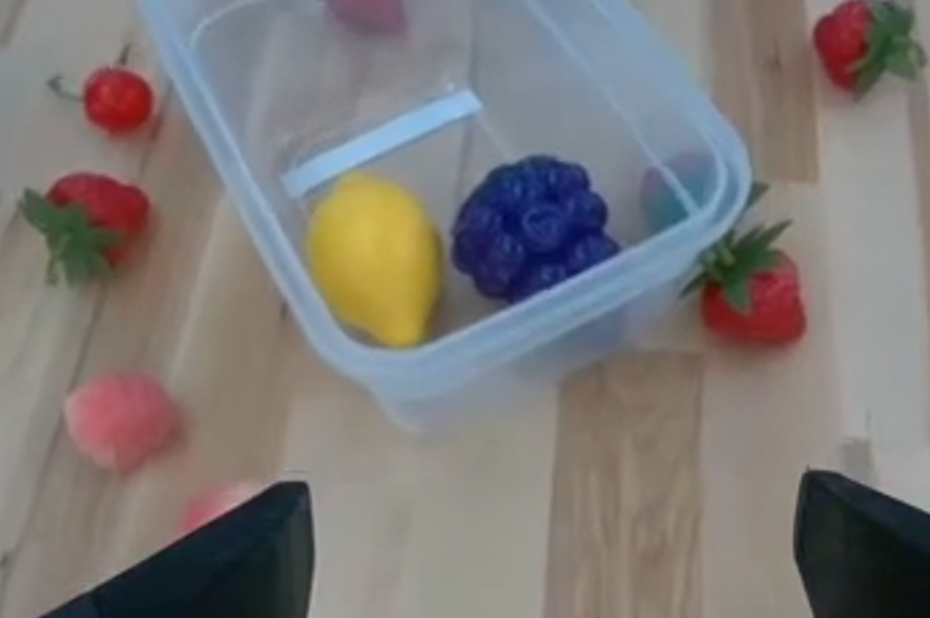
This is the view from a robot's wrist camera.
Q: If this picture were rotated 90 degrees counterclockwise, which of the tupperware or the lemon would be further left? Return JSON.
A: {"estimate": "the tupperware"}
Q: If you extend the line from the lemon through the strawberry at (862, 36) beyond the strawberry at (862, 36), does it keep heading left or right horizontally? Return JSON.
A: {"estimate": "right"}
Q: If the robot exchanged the positions of the tupperware and the strawberry at (862, 36), would the strawberry at (862, 36) appear on the right or left of the tupperware? Return JSON.
A: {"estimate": "left"}
Q: If a vertical line through the gripper splits the frame and I delete the piece lacking the lemon, is it the left or right piece that gets deleted? Return JSON.
A: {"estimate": "right"}
Q: Trimming the image from the bottom edge upward, which of the lemon or the strawberry at (862, 36) stays visible longer? Return JSON.
A: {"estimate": "the strawberry"}
